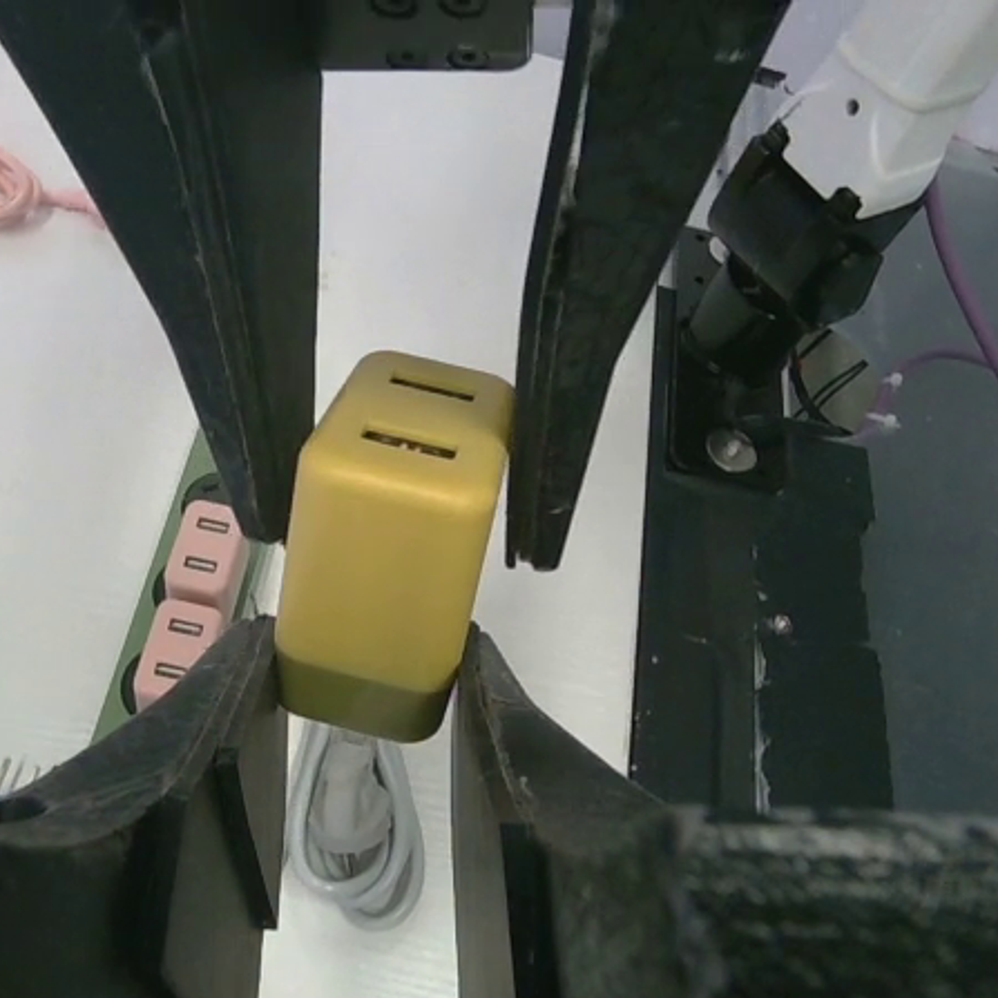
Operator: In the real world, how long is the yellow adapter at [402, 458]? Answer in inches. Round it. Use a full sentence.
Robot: The length of the yellow adapter at [402, 458] is about 2 inches.
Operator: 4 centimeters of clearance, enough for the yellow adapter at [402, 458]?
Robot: yes
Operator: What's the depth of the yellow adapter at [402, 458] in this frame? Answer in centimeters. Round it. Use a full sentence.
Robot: In camera coordinates, the yellow adapter at [402, 458] has a depth of 11 centimeters.
